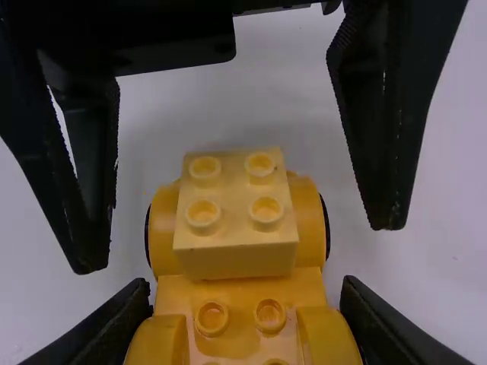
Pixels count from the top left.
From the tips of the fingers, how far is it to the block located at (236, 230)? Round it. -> About 1 inch
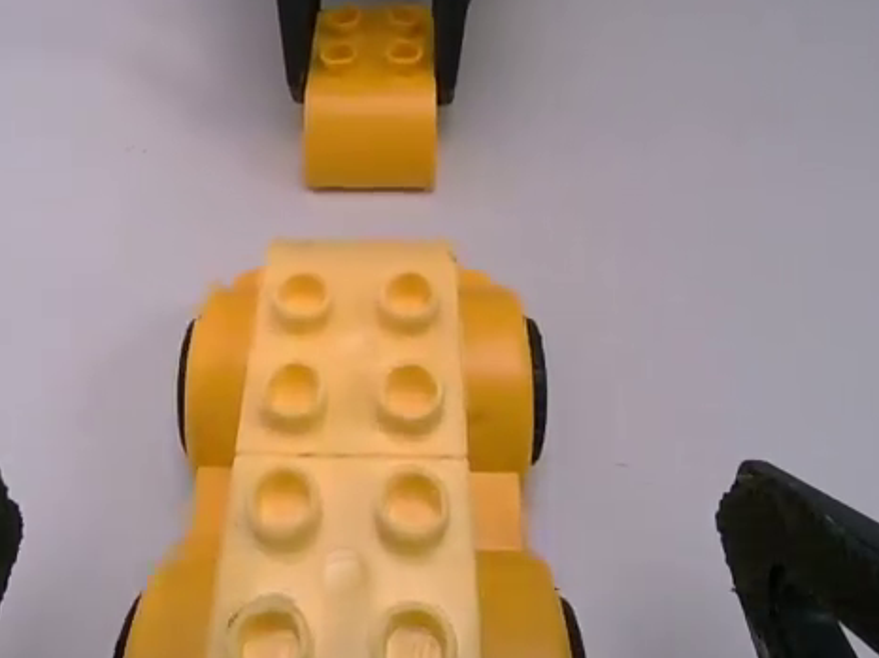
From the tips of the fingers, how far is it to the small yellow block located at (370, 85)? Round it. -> About 4 inches
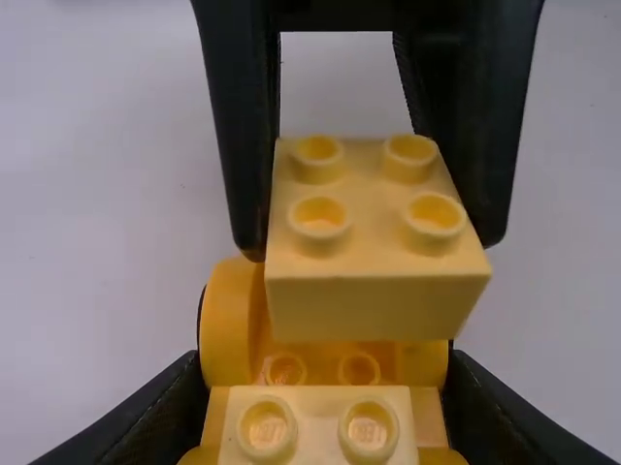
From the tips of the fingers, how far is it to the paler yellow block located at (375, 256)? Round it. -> About 2 inches
